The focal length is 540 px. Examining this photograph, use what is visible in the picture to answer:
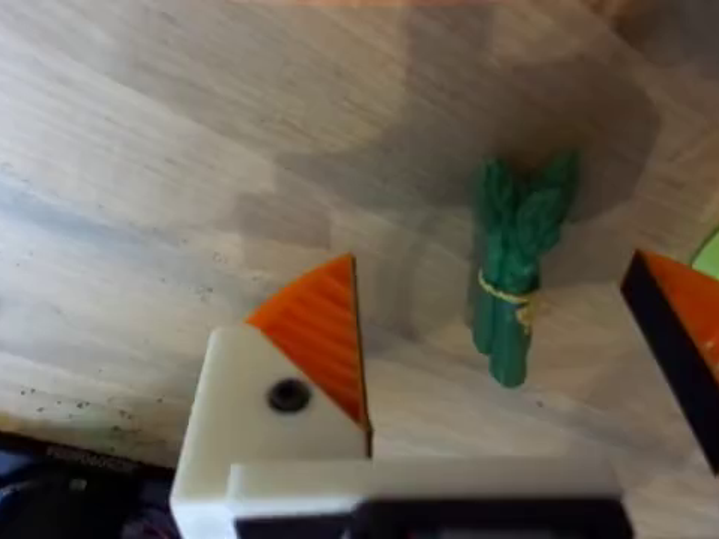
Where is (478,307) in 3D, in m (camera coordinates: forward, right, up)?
(0.229, 0.050, -0.016)

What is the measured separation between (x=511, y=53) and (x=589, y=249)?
0.291ft

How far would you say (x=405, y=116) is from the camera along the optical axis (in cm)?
18.6

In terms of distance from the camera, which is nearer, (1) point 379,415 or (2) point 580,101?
(2) point 580,101

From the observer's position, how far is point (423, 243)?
0.215 m

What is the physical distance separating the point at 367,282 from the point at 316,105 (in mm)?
75

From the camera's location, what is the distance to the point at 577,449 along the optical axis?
0.976ft

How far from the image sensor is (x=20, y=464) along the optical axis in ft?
0.871

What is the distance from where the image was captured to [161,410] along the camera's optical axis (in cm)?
26.0

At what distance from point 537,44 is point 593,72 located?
0.023m

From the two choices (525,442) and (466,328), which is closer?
(466,328)

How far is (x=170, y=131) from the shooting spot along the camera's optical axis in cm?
18.4

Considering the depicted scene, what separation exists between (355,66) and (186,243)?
91 mm

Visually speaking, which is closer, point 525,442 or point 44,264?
point 44,264

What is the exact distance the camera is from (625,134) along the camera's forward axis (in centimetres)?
19.5

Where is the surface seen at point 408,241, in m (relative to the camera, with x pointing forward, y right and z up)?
(0.215, 0.019, 0.011)

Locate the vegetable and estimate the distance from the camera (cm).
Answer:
(516, 270), 20.1 cm

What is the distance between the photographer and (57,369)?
0.791ft
